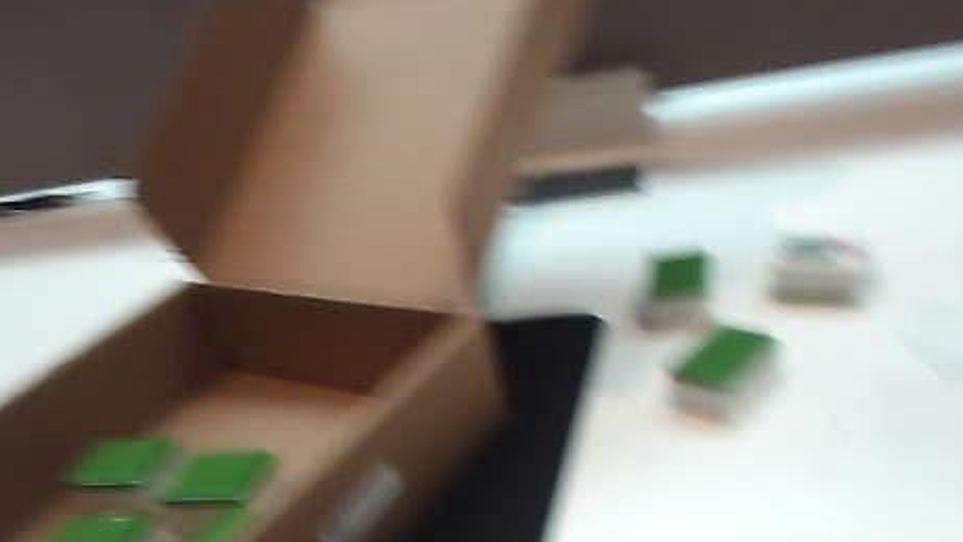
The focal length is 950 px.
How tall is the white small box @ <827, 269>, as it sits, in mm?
21 millimeters
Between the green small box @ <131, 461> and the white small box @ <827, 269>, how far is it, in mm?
347 millimeters
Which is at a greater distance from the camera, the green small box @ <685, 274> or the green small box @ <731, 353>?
the green small box @ <685, 274>
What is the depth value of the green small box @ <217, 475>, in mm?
423 millimeters
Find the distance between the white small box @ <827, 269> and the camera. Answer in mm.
471 millimeters
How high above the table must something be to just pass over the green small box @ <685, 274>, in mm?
20 millimeters
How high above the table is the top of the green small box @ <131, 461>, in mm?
28 millimeters
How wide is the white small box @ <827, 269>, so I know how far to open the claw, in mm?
48 millimeters
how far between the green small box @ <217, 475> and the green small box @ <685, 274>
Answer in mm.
252 millimeters
